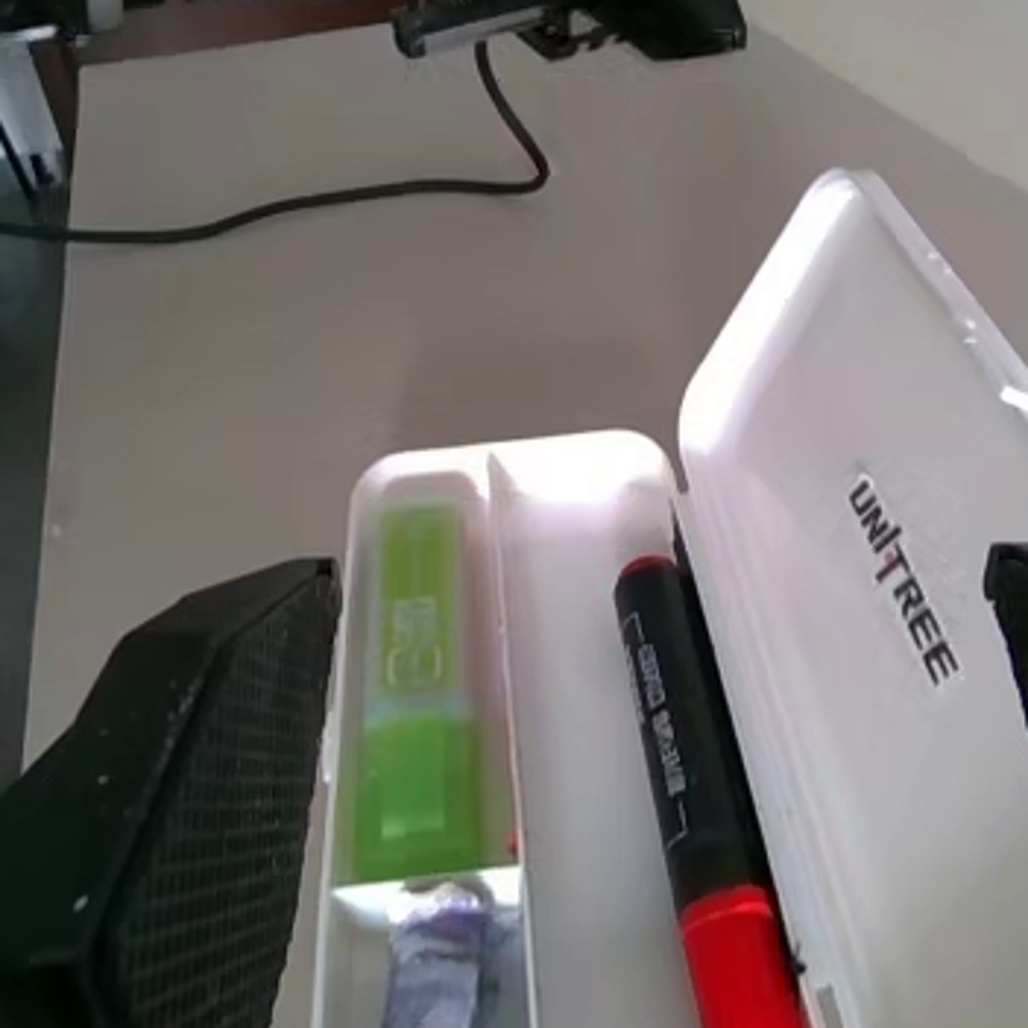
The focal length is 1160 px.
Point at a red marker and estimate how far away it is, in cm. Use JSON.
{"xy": [730, 941], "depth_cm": 20.9}
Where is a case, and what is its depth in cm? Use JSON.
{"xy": [868, 431], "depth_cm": 24.5}
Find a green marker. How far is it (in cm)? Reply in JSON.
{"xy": [420, 765], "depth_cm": 24.9}
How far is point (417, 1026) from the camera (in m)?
0.212
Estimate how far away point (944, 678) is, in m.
0.211
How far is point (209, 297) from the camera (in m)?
0.447
